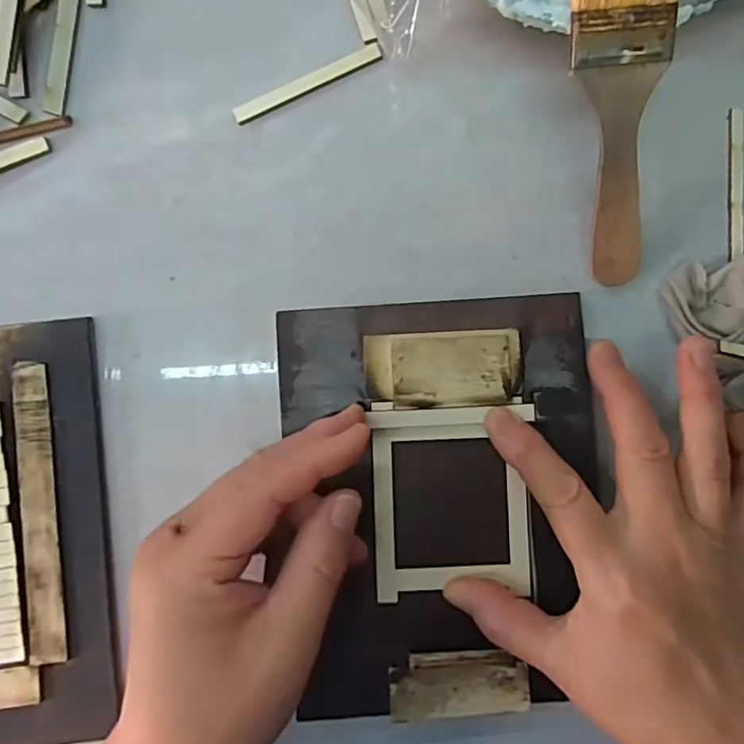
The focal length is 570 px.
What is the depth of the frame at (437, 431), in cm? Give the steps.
Edges: (441, 408), (441, 590)
Real span ≈ 8.4 cm
Span in pixels = 590 - 408 = 182 px
Distance = focal length * real span / span in pixels = 570 * 8.4 / 182 = 26.3 cm
